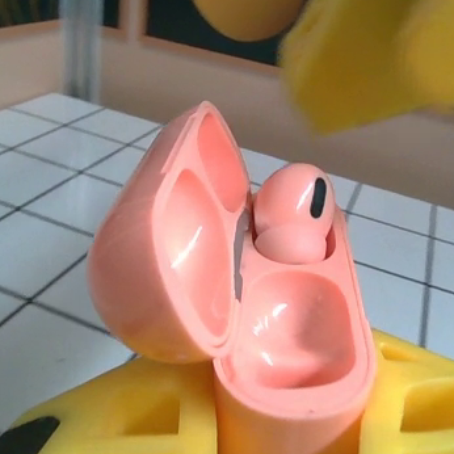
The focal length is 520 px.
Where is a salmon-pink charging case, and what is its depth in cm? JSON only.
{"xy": [184, 288], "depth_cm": 6.5}
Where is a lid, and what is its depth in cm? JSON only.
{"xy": [177, 218], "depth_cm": 7.1}
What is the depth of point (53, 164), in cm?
60.4
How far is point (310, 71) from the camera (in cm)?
12.3
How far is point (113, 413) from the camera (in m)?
0.067
